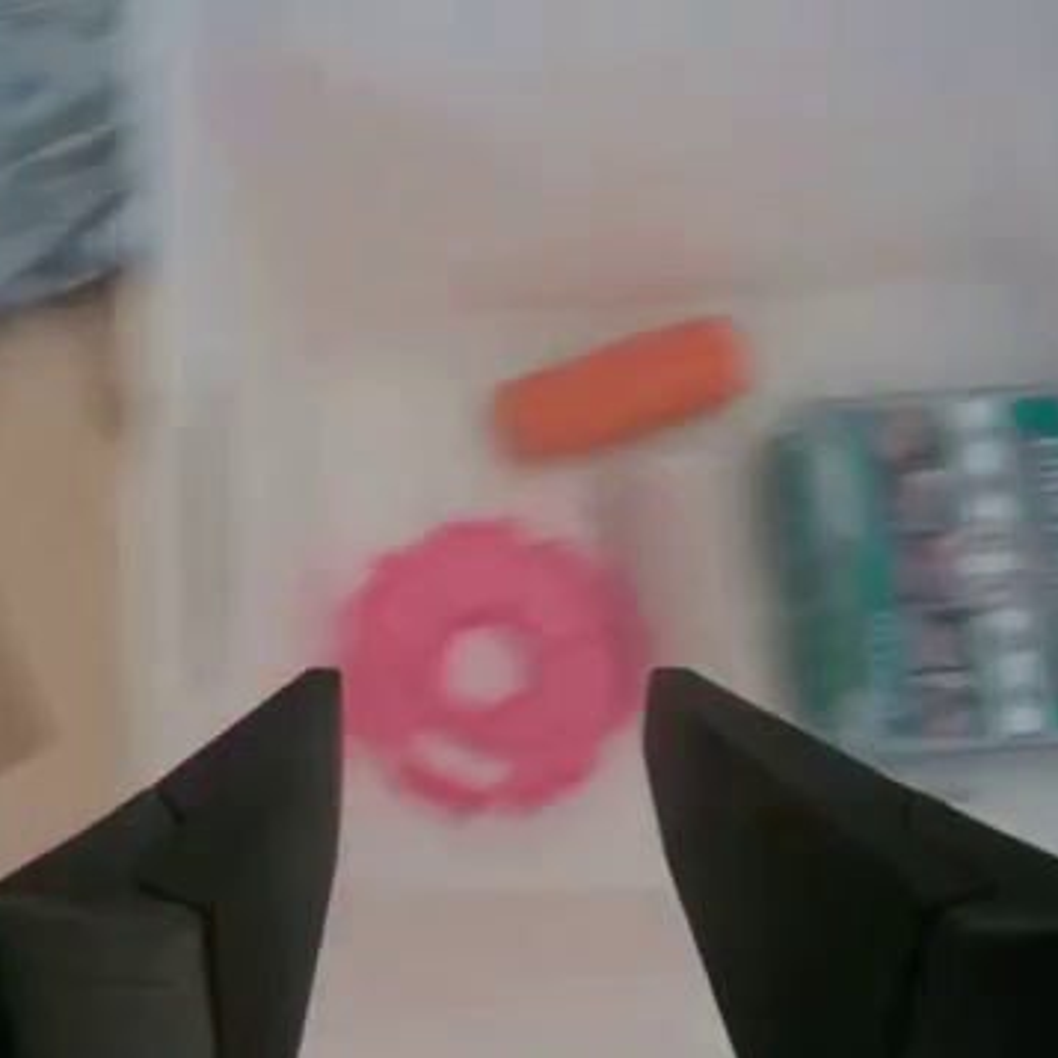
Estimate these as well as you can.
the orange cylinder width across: 42 mm.
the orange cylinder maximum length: 112 mm.
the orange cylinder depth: 417 mm.
